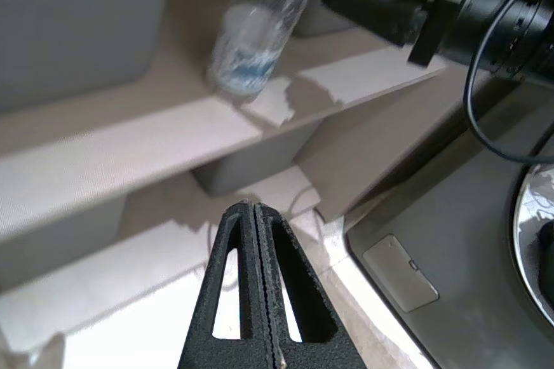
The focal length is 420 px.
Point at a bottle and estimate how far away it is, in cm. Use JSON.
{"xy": [259, 21], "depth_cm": 40.6}
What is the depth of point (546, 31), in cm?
31.1
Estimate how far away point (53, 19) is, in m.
0.35
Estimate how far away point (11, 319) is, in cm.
70.8
